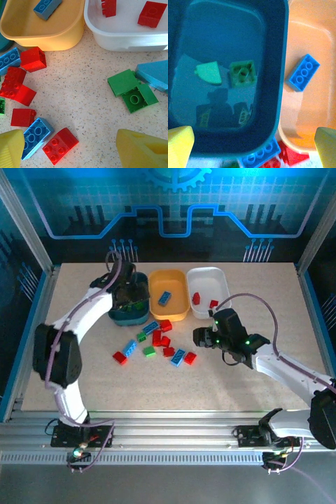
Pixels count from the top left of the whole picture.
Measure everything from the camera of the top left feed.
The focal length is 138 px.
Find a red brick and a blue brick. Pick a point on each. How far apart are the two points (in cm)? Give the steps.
Red brick: at (60, 145), depth ≈ 20.6 cm
Blue brick: at (35, 136), depth ≈ 21.8 cm
Gap across the image ≈ 4.2 cm
Depth gap = 21.8 − 20.6 = 1.2 cm
Straight-line distance = √(gap across the image² + depth gap²) = √(4.2² + 1.2²) = 4.4 cm
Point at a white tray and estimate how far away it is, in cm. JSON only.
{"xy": [130, 38], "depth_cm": 18.6}
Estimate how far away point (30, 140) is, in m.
0.221
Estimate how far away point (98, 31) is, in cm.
19.2
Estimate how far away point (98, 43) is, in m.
0.241
